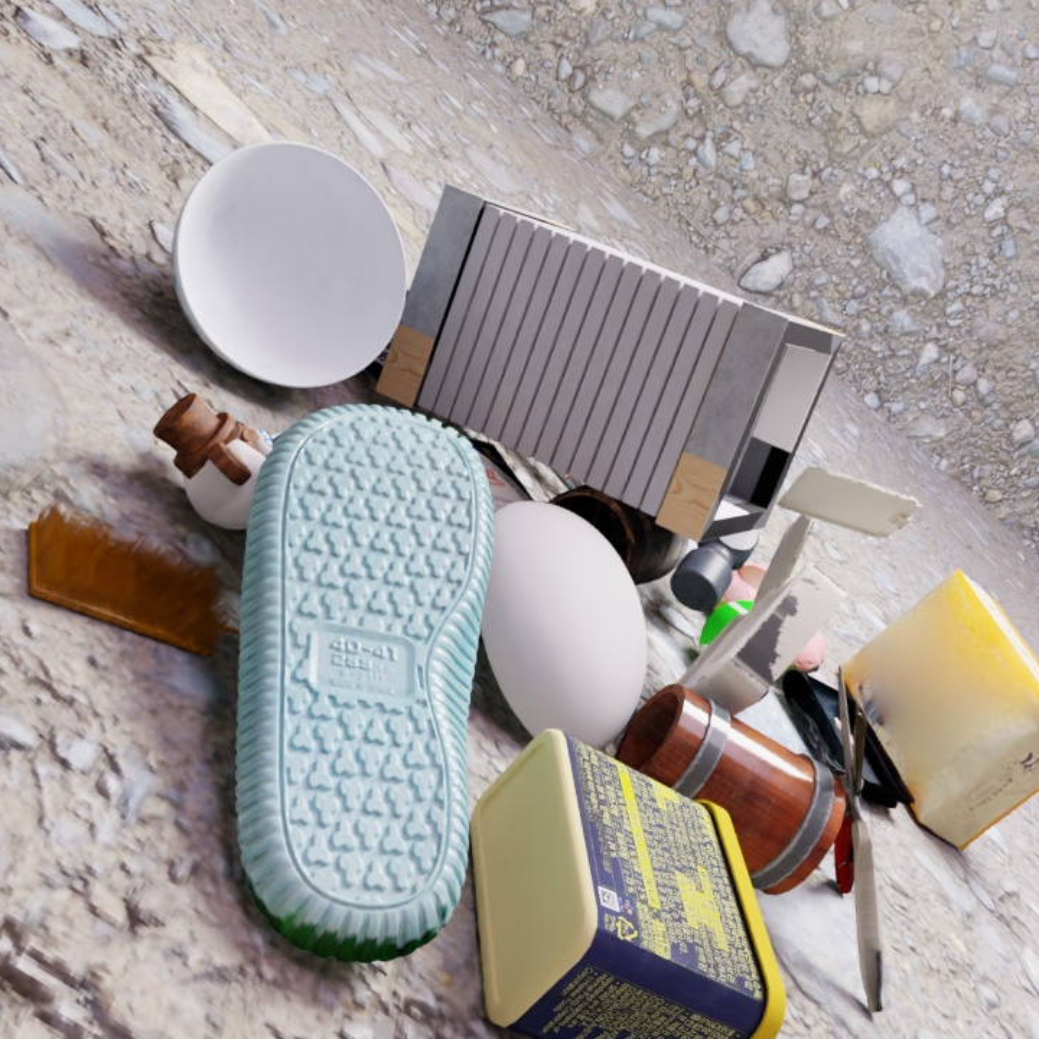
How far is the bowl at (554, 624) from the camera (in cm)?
74.4
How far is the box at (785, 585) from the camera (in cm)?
83.3
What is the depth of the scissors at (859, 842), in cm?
77.7
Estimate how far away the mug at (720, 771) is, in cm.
76.7
